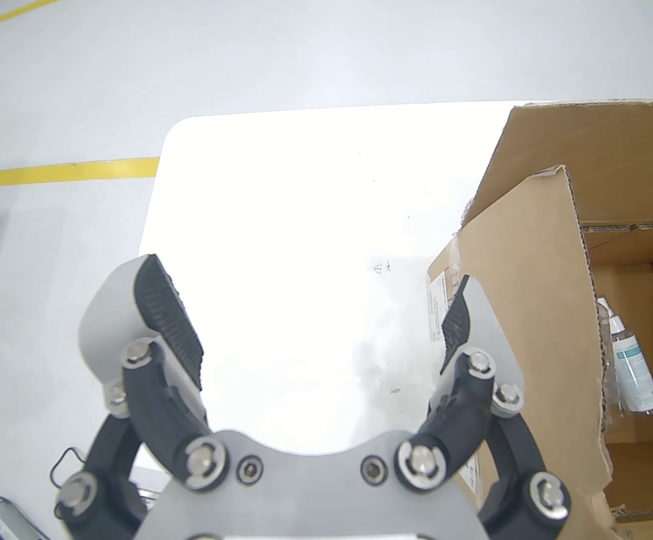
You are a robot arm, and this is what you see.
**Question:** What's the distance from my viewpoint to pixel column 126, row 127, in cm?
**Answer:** 134.4 centimeters.

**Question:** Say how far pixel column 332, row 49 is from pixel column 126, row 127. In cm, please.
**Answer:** 105.4 centimeters.

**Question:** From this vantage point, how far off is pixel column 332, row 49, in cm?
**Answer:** 129.6 centimeters.

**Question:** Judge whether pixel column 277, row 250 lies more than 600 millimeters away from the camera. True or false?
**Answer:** False.

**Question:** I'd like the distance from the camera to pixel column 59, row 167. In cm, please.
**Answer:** 135.0 centimeters.

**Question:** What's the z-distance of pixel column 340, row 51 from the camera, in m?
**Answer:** 1.290 meters.

